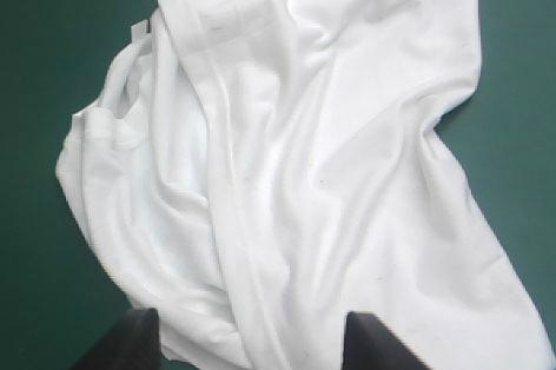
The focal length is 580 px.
the T-shirt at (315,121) distance from fingertips: 0.310 meters.
